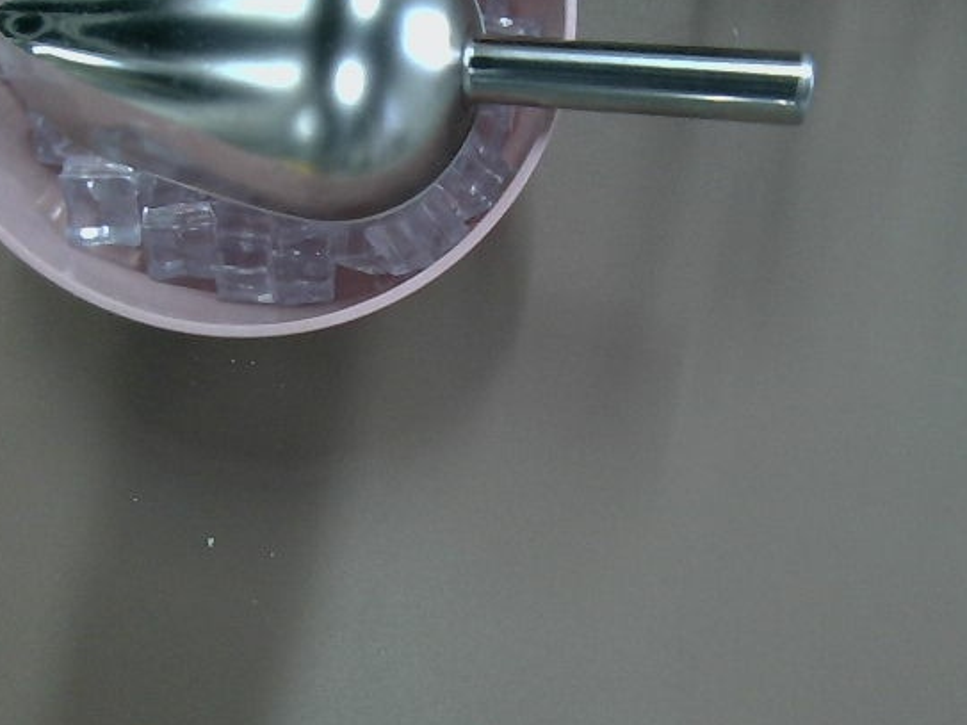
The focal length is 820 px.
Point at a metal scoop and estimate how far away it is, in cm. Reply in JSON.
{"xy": [300, 95], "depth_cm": 23.6}
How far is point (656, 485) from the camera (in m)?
0.349
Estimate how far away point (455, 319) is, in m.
0.345
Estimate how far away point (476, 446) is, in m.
0.345
